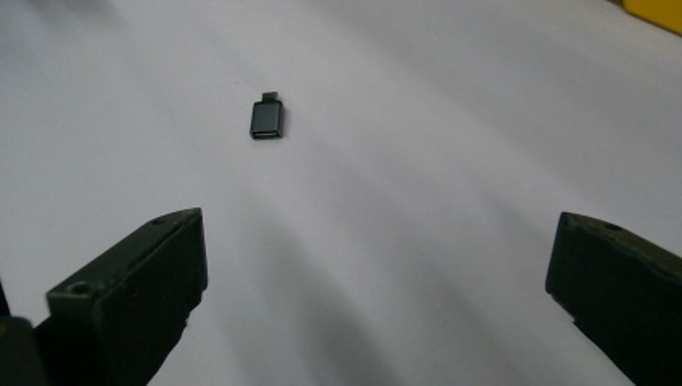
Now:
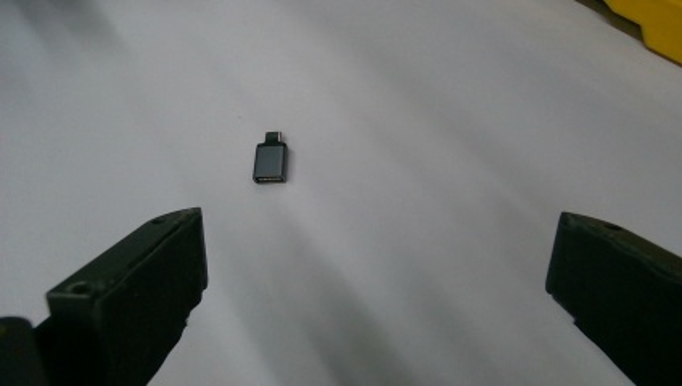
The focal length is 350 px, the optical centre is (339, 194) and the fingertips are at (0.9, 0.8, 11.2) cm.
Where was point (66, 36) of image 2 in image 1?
[68, 15]
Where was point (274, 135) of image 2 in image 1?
[270, 96]
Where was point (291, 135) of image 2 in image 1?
[288, 96]
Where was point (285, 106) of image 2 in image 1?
[282, 71]
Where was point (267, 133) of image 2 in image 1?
[263, 94]
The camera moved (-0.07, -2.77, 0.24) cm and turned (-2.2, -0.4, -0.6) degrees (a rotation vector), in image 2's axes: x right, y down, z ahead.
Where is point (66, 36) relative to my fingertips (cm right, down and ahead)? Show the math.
In image 1: (68, 15)
Lens distortion: small
Corrected for the turn = (68, 15) rotated by (2.2, 0.4, 0.6) degrees = (68, -4)
Shift in y = -4 − 36 = -40 px
Pixels from centre = -4 − 194 = -198 px
Depth = (focal length × move down − pixels from centre × move ahead) / shift = (350 × (-2.77) − (-198) × 0.24) / (-40) = (-969.5 − (-47.52)) / (-40) = -921.98 / (-40) = 23.0 cm
Right of the camera ≈ -18.1 cm
Down from the camera ≈ -10.5 cm
Offset = (right, down, depth) − fingertips = (-18.1, -10.5, 23.0) − (0.9, 0.8, 11.2) = (-19.0, -11.3, 11.8) cm
Is that point where the fingertips would close? no
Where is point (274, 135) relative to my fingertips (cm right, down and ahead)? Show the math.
In image 1: (270, 96)
Lens distortion: small
Corrected for the turn = (270, 96) rotated by (2.2, 0.4, 0.6) degrees = (273, 81)
Shift in y = 81 − 135 = -54 px
Pixels from centre = 81 − 194 = -113 px
Depth = (focal length × move down − pixels from centre × move ahead) / shift = (350 × (-2.77) − (-113) × 0.24) / (-54) = (-969.5 − (-27.12)) / (-54) = -942.38 / (-54) = 17.5 cm
Right of the camera = (x − centre x) × depth / focal length = (274 − 339) × 17.5 / 350 = -3.2 cm
Down from the camera = (y − centre y) × depth / focal length = (135 − 194) × 17.5 / 350 = -3.0 cm
Offset = (right, down, depth) − fingertips = (-3.2, -3.0, 17.5) − (0.9, 0.8, 11.2) = (-4.1, -3.8, 6.3) cm
Is that point where the fingertips would close? no
